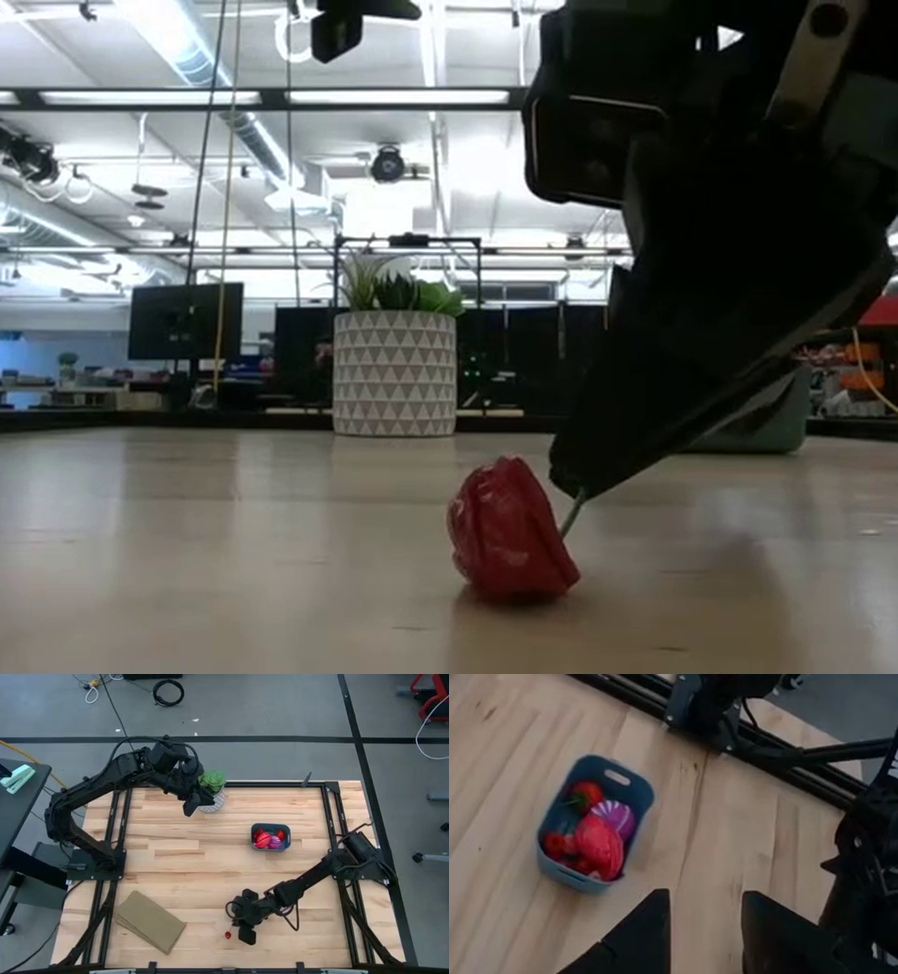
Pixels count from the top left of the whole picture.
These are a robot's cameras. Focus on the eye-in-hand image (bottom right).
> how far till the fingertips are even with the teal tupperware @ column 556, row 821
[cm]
Around 35.7 centimetres to go.
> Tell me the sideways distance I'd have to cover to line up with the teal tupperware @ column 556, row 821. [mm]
Something like 143 millimetres left.
